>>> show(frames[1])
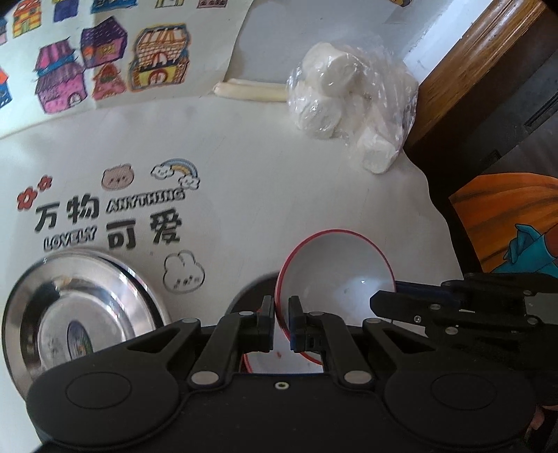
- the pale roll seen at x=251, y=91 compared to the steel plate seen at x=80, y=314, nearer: The steel plate.
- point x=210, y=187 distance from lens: 281 mm.
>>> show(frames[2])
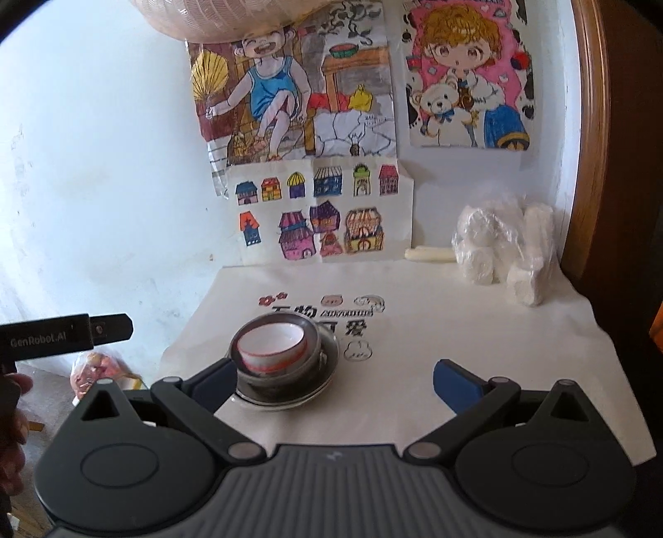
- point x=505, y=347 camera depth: 407 mm.
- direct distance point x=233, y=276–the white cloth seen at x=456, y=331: 478 mm.
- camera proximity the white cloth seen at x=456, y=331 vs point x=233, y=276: The white cloth seen at x=456, y=331.
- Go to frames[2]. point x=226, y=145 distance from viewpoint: 534 mm.
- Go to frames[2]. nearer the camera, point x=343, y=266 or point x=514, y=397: Point x=514, y=397.
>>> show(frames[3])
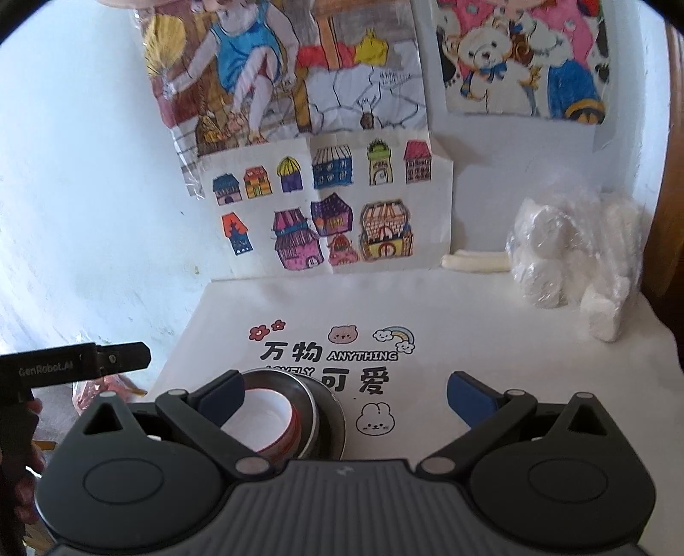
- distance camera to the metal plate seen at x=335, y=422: 294 mm.
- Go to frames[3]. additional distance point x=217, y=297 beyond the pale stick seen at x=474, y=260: 83 mm.
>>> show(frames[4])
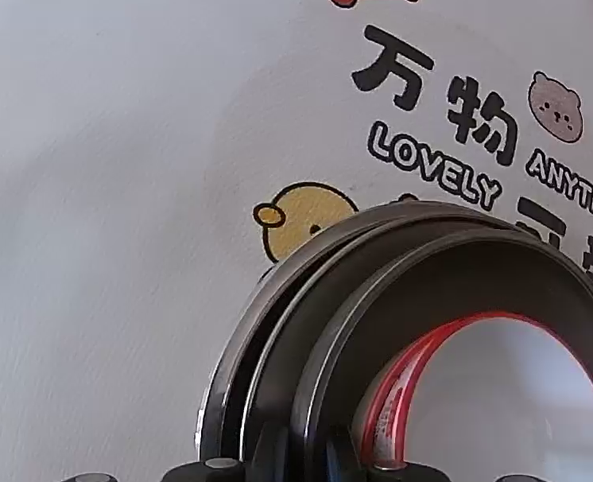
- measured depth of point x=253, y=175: 209 mm.
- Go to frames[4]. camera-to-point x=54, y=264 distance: 179 mm.
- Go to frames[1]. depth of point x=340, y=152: 381 mm.
